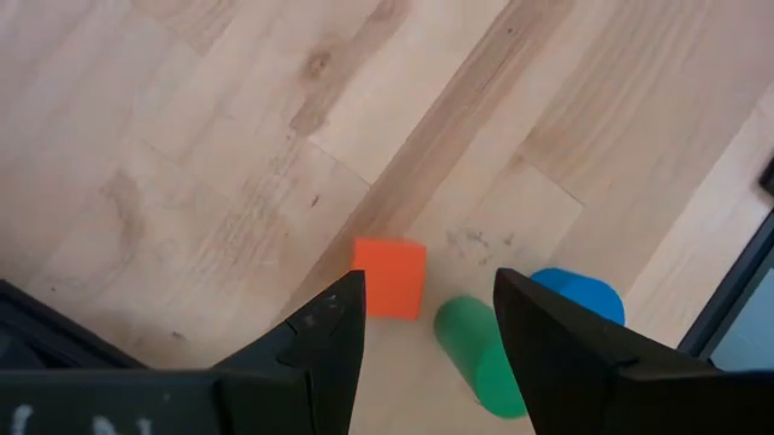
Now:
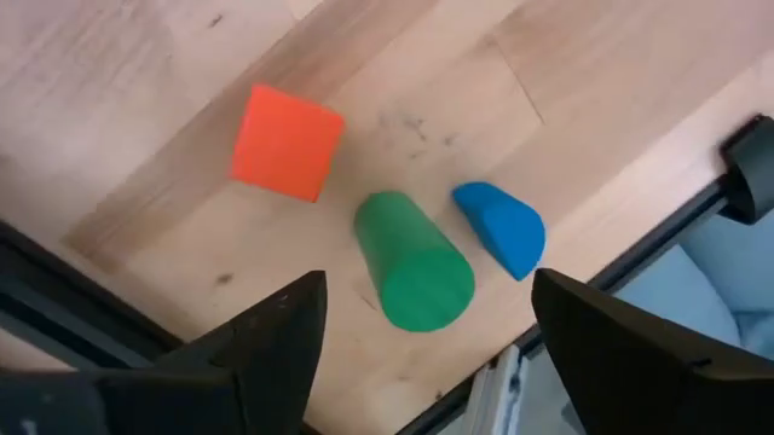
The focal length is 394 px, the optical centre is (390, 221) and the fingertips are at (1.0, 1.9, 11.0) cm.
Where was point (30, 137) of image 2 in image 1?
[196, 315]
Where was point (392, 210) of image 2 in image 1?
[467, 313]
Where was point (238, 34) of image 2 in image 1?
[332, 205]
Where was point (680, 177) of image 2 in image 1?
[728, 220]
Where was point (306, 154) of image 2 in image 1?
[404, 281]
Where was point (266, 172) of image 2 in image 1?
[377, 302]
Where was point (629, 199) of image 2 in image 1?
[688, 253]
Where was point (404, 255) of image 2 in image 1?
[485, 351]
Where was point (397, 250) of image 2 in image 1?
[480, 347]
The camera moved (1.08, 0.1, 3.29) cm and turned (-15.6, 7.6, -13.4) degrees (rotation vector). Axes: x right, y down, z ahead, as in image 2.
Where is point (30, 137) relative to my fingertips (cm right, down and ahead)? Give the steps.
Match in image 1: (196, 315)
Lens distortion: small
Corrected for the turn = (196, 315) rotated by (15.6, -7.6, 13.4) degrees = (124, 153)
Shift in x = 124 - 30 = 94 px
Pixels from centre = 124 - 390 = -266 px
Depth = (focal length * move right - pixels from centre * move ahead) / shift = (394 * 1.08 - (-266) * 3.29) / 94 = (425.52 - (-875.14)) / 94 = 1300.66 / 94 = 13.8 cm
Right of the camera ~ -12.8 cm
Down from the camera ~ -3.0 cm
Offset = (right, down, depth) - fingertips = (-12.8, -3.0, 13.8) - (1.0, 1.9, 11.0) = (-13.8, -4.9, 2.8) cm
Would closing now pinch that exact spot? no
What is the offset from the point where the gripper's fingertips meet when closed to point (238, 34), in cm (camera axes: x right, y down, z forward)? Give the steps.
Match in image 1: (332, 205)
Lens distortion: small
Corrected for the turn = (332, 205) rotated by (15.6, -7.6, 13.4) degrees = (292, 71)
Shift in x = 292 - 238 = 54 px
Pixels from centre = 292 - 390 = -98 px
Depth = (focal length * move right - pixels from centre * move ahead) / shift = (394 * 1.08 - (-98) * 3.29) / 54 = (425.52 - (-322.42)) / 54 = 747.94 / 54 = 13.9 cm
Right of the camera = (x - centre x) * depth / focal length = (238 - 390) * 13.9 / 394 = -5.4 cm
Down from the camera = (y - centre y) * depth / focal length = (34 - 221) * 13.9 / 394 = -6.6 cm
Offset = (right, down, depth) - fingertips = (-5.4, -6.6, 13.9) - (1.0, 1.9, 11.0) = (-6.4, -8.5, 2.9) cm
Would closing now pinch that exact spot? no
